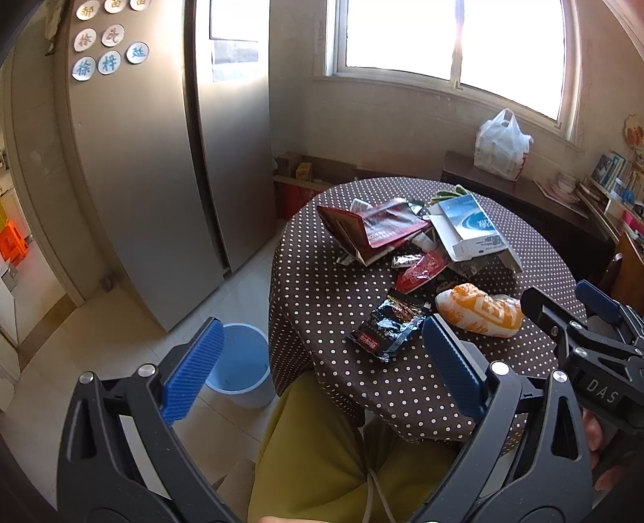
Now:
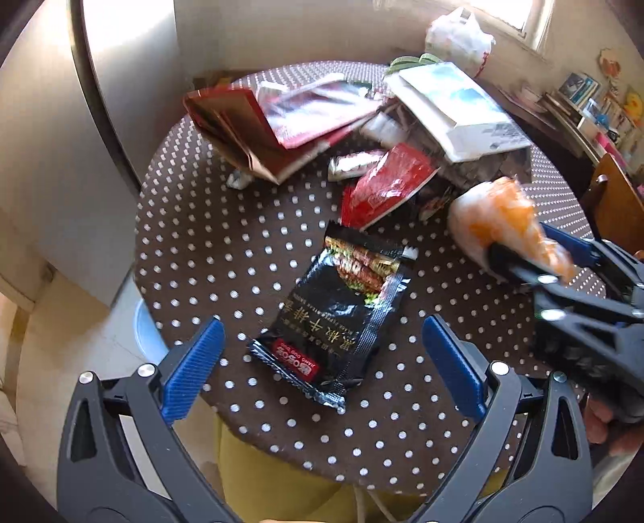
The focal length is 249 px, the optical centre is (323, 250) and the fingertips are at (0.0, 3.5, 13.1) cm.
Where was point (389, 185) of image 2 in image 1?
[421, 272]
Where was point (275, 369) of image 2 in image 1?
[358, 345]
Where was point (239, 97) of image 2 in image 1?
[352, 217]
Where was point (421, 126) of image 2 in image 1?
[441, 241]
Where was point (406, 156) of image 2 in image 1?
[432, 258]
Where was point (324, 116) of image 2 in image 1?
[392, 230]
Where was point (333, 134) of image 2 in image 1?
[396, 242]
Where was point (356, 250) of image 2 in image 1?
[401, 302]
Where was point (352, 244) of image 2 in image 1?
[400, 299]
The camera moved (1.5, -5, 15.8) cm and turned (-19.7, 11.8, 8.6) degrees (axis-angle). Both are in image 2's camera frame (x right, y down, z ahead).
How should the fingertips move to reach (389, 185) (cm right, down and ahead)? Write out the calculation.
Match in image 1: (421, 272)
Lens distortion: too large to triangulate
Depth ≈ 15.2 cm
Right of the camera ≈ 4.2 cm
Down from the camera ≈ -4.2 cm
Offset = (right, down, depth) - fingertips = (4.2, -4.2, 15.2) - (0.0, 3.5, 13.1) = (4.2, -7.7, 2.1) cm
Between the fingers? no
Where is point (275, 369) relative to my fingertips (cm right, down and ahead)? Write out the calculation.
Match in image 1: (358, 345)
Lens distortion: small
Without the rotation = (358, 345) rotated by (19.7, -11.8, -8.6) degrees = (312, 253)
Shift in y = 253 - 369 = -116 px
Pixels from centre = 253 - 250 = 3 px
Depth = (focal length * move down - pixels from centre * move ahead) / shift = (249 * (-5) - 3 * 15.8) / (-116) = (-1245 - 47.4) / (-116) = -1292.4 / (-116) = 11.1 cm
Right of the camera ≈ -2.4 cm
Down from the camera ≈ 5.9 cm
Offset = (right, down, depth) - fingertips = (-2.4, 5.9, 11.1) - (0.0, 3.5, 13.1) = (-2.4, 2.4, -2.0) cm
Between the fingers? no
